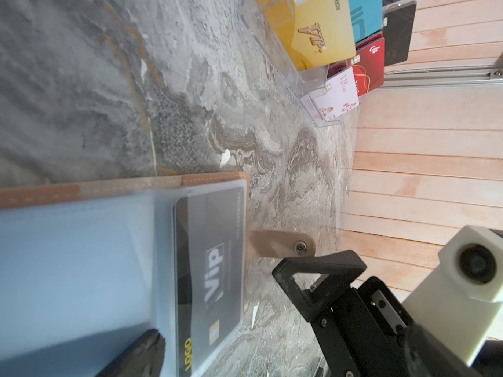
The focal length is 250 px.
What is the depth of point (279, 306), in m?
0.272
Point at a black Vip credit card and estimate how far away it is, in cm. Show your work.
Pixel: (210, 215)
Edge pixels: (208, 192), (213, 351)
Size in the image = √((213 - 208)² + (351 - 192)²) = 159 px
True size ≈ 8.5 cm
Depth = focal length · true size / size in the image = 250 · 8.5 / 159 = 13.4 cm
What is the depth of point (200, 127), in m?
0.128
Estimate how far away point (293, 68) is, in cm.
22.0
